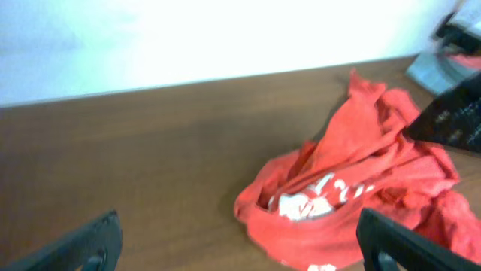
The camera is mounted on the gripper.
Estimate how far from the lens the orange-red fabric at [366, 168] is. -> around 0.420 m
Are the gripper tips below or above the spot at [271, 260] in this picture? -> above
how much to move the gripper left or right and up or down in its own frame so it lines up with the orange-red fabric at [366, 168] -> right 0.217 m; down 0.163 m
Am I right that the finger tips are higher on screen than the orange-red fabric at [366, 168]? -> no
